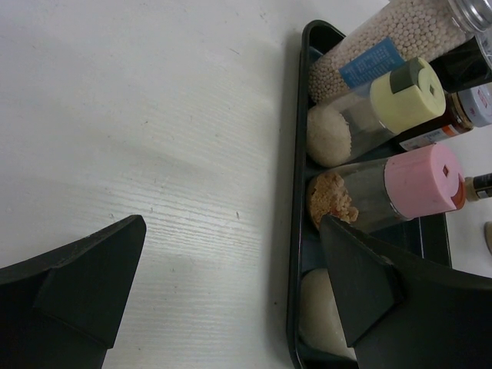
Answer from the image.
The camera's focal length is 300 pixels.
Question: narrower than 100 mm, the pink cap @ <424, 182>? True or false?
Answer: True.

Question: how wide is the yellow cap @ <407, 96>, more than 120 mm? True or false?
Answer: False.

Question: please estimate depth for the yellow cap @ <407, 96>
Answer: Approx. 208 mm.

Question: Could you estimate how far the tray is from the camera?
Answer: Approx. 367 mm.

